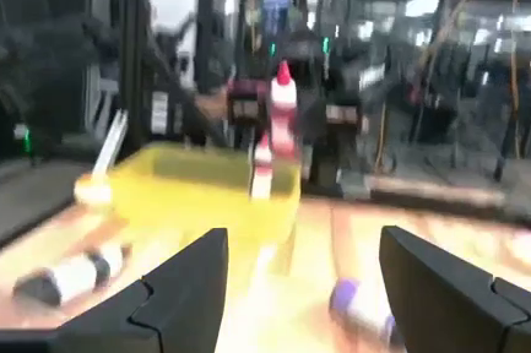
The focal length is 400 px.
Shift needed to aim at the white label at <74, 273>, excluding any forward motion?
Left by 19.7 cm and down by 15.3 cm
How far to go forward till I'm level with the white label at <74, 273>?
21.5 cm
